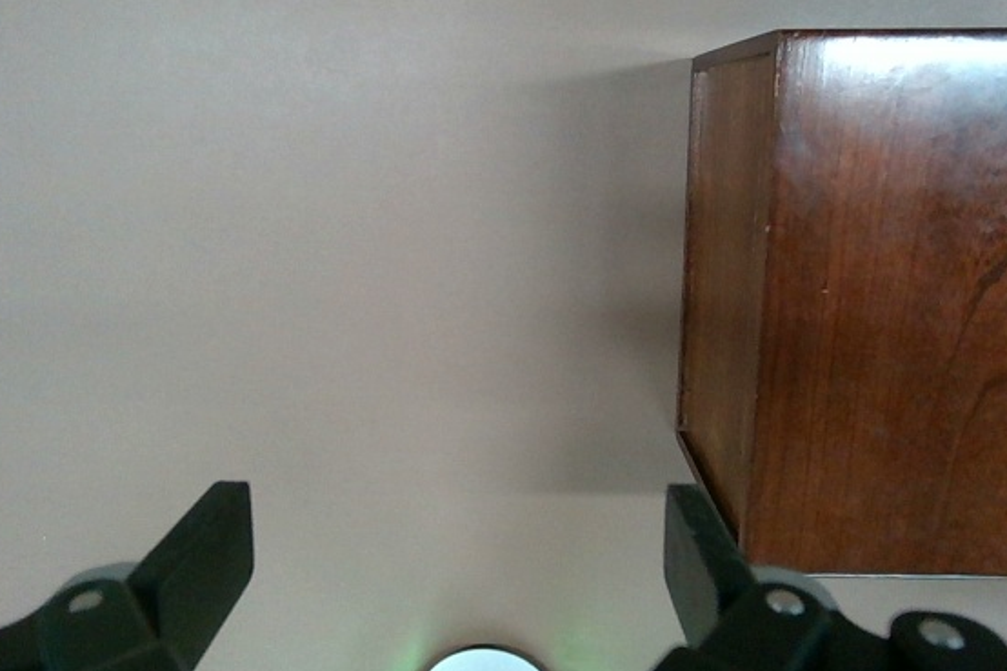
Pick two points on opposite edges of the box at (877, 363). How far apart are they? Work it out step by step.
Actual size ≈ 34.0 cm
Endpoints: (877, 31), (877, 571)
Size in the image = 571 − 31 = 540 px
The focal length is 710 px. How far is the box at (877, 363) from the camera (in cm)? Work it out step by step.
Depth = focal length × actual size ÷ size in the image = 710 × 34.0 ÷ 540 = 44.7 cm
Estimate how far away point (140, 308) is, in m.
0.66
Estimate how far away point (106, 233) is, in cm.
64.6
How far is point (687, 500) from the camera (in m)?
0.14
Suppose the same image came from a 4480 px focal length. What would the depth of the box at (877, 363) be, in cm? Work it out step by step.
Depth = focal length × actual size ÷ size in the image = 4480 × 34.0 ÷ 540 = 282.1 cm
